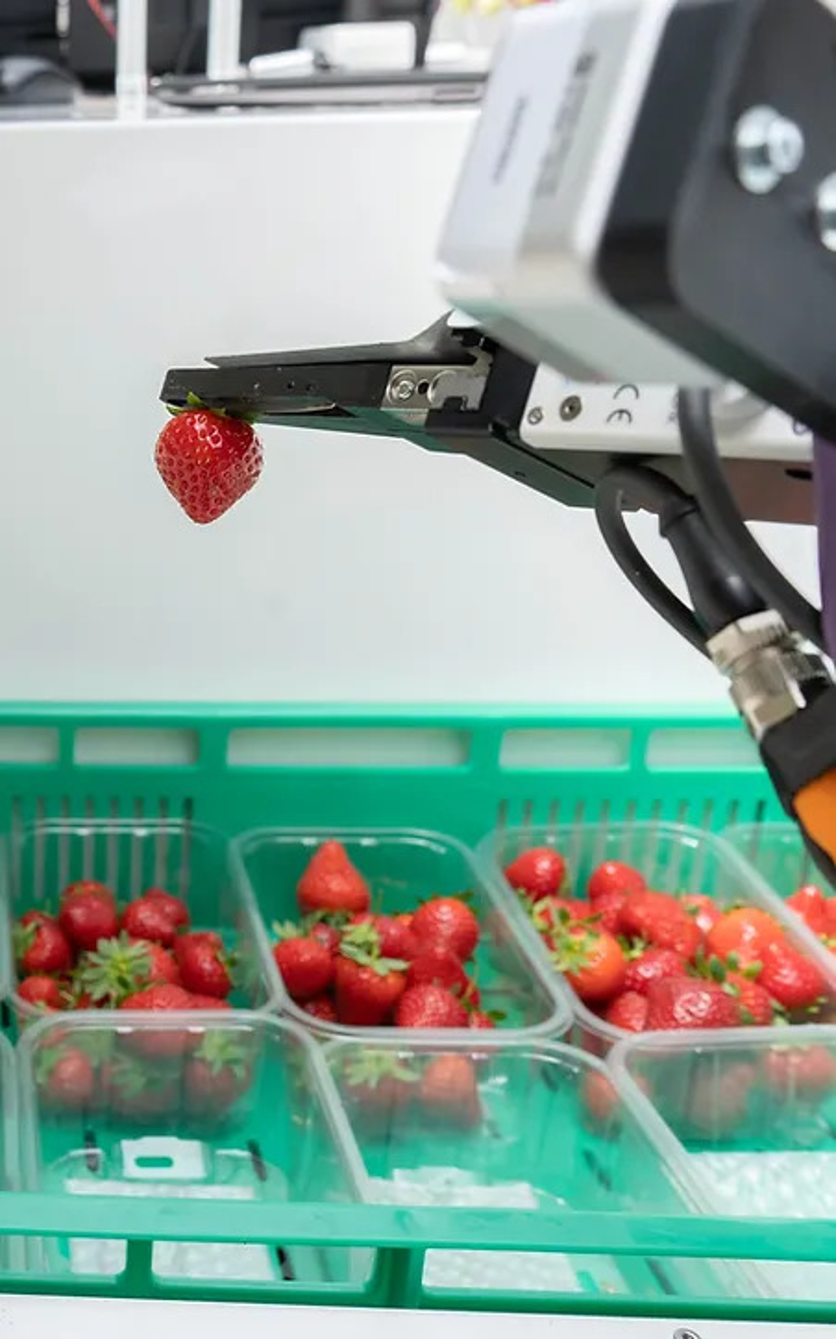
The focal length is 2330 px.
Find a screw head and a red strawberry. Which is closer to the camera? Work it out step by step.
Screw head: at (766, 148), depth ≈ 39.1 cm
Red strawberry: at (208, 463), depth ≈ 72.8 cm
Compare the depths: 39.1 < 72.8
Closer to the camera: screw head
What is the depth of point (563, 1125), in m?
0.910
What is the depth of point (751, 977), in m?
1.013
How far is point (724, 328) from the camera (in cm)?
39.3
